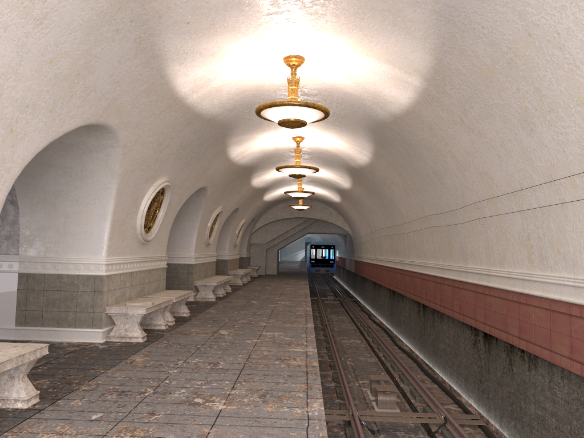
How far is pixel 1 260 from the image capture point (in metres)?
7.45

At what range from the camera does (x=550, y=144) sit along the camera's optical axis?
16.0ft

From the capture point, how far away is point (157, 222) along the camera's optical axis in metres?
9.54

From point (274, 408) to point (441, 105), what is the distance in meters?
4.24

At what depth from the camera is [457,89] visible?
19.1 ft

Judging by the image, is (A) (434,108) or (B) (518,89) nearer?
(B) (518,89)

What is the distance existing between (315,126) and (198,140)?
2643 mm

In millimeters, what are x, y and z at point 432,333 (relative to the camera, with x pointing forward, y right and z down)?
(10745, 2987, 2429)

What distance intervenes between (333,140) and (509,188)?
5751 millimetres

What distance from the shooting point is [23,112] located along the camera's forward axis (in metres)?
4.54

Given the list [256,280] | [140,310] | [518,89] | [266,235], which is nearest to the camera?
[518,89]

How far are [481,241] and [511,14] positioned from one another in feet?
13.3

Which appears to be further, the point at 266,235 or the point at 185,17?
the point at 266,235

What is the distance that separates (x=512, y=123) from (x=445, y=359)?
5820mm

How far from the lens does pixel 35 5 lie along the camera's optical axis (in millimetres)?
3826

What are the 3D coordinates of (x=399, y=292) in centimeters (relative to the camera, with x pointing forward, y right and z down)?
(1403, 298, 205)

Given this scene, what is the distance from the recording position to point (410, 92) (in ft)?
22.3

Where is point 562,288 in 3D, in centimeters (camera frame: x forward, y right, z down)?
(517, 277, 71)

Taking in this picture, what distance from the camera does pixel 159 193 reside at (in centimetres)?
915

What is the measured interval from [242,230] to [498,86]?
56.3ft

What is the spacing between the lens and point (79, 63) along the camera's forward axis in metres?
4.78

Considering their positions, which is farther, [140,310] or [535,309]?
[140,310]

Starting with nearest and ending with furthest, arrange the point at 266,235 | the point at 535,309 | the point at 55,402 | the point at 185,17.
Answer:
the point at 55,402, the point at 185,17, the point at 535,309, the point at 266,235
